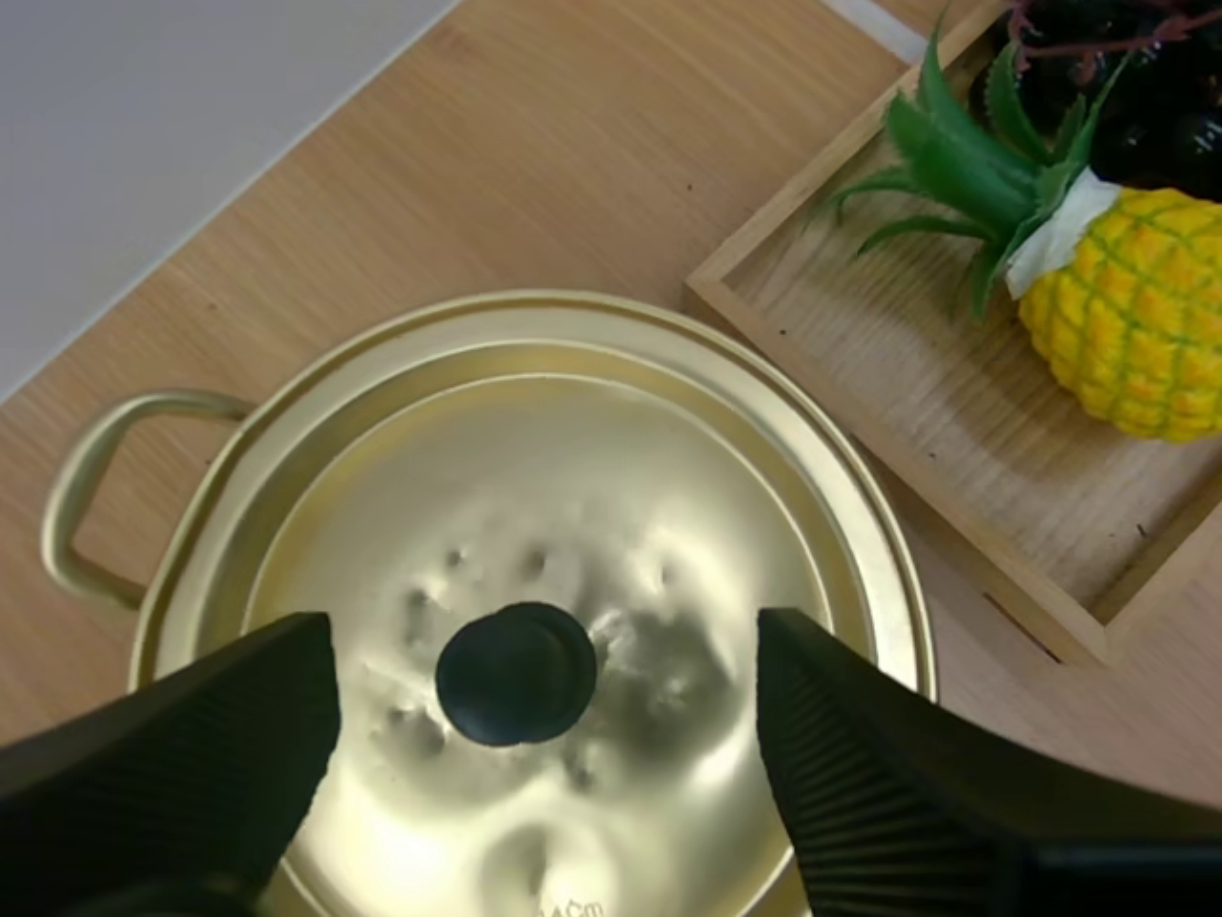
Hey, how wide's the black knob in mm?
32 millimetres.

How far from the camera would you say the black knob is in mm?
129 millimetres.

